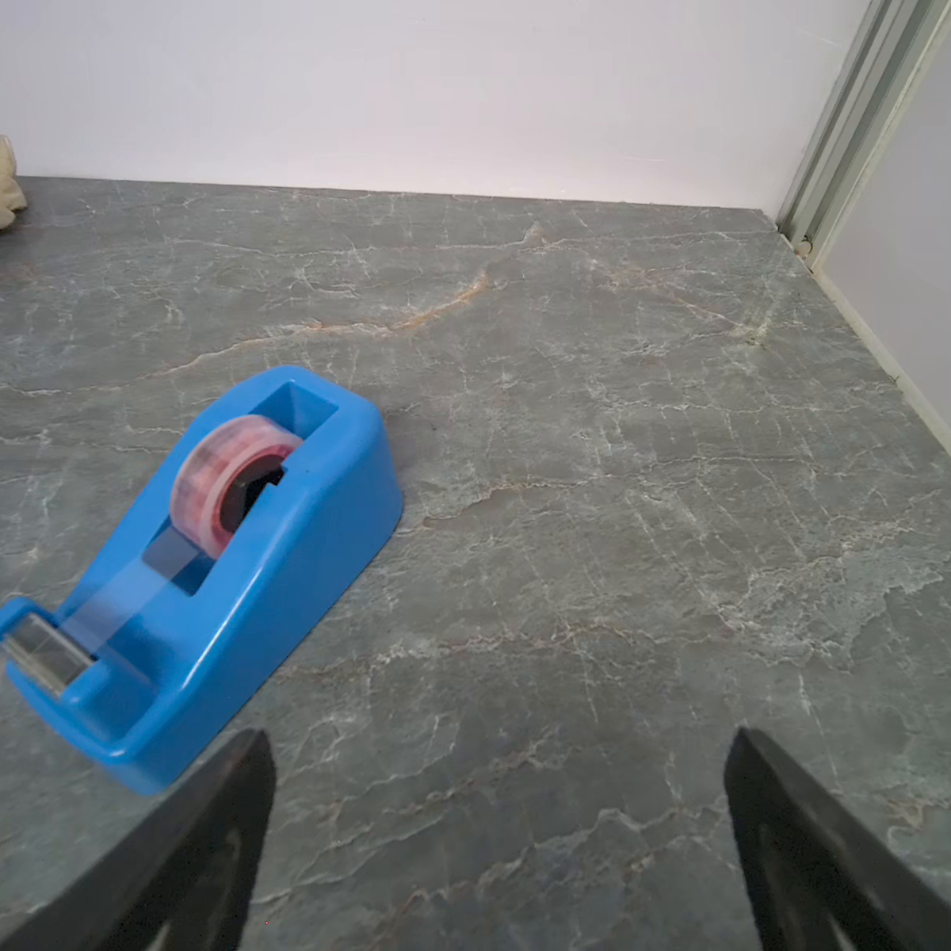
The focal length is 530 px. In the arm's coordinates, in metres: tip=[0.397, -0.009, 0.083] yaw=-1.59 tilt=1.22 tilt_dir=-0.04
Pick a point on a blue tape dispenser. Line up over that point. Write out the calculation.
Blue tape dispenser: at (266, 513)
Spot straight below the gripper: (487, 850)
Gap right in the picture ≈ -0.066 m
Gap up in the picture ≈ 0.068 m
Picture right, in the arm's axes = (cos(yaw), sin(yaw)) = (cos(-1.59), sin(-1.59)) = (-0.019, -1.000)
Picture up, in the arm's axes = (-sin(yaw), cos(yaw)) = (1.000, -0.019)
Move = gap right * picture right + gap up * picture up = -0.066 * (-0.019, -1.000) + 0.068 * (1.000, -0.019) = (0.069, 0.065) m
Goal = tip + move = (0.397, -0.009) + (0.069, 0.065) = (0.466, 0.056) m
Distance to move = sqrt(0.069^2 + 0.065^2) = 0.095 m
Already lined up (within 0.02 m)? 0.095 >= 0.02, so no
